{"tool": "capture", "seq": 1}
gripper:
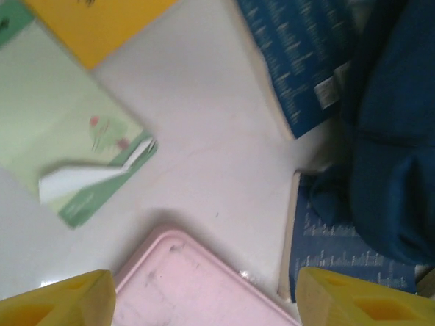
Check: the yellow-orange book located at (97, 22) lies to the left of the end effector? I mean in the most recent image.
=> Yep.
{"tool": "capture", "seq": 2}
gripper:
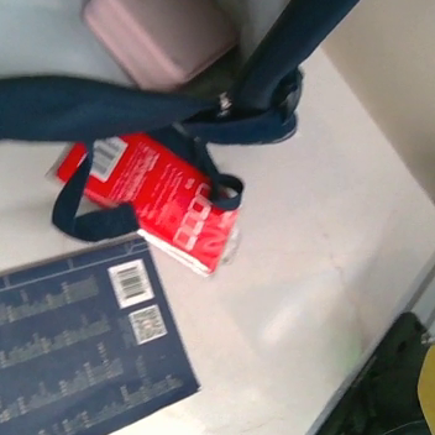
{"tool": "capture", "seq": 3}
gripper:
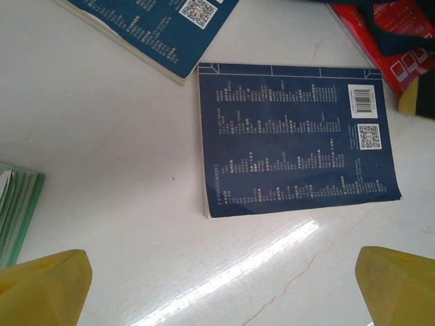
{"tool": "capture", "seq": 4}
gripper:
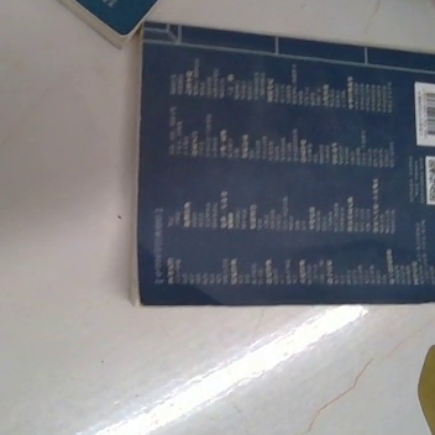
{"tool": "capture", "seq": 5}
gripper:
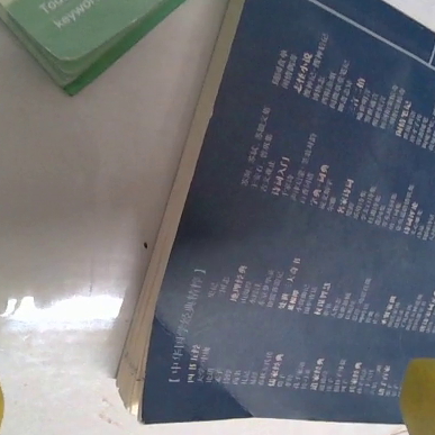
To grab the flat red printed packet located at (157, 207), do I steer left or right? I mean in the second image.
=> Left.
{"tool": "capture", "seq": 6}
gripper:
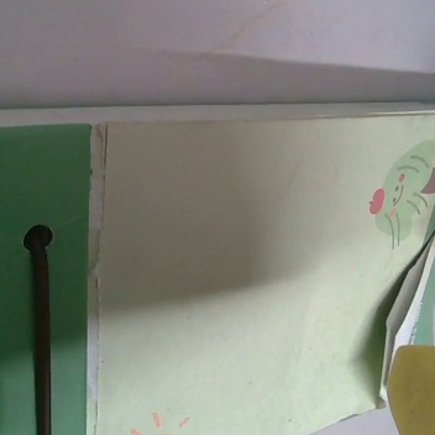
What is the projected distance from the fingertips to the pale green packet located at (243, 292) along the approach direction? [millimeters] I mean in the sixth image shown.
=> 16 millimetres.
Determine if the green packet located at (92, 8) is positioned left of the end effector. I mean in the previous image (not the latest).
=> Yep.
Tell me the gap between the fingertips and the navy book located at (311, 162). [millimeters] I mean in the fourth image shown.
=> 165 millimetres.
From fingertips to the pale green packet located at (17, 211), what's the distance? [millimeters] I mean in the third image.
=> 172 millimetres.
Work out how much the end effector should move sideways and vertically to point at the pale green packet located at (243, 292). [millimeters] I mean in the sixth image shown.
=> Right by 14 millimetres; up by 6 millimetres.
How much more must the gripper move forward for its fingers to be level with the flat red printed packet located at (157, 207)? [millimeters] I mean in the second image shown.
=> 301 millimetres.
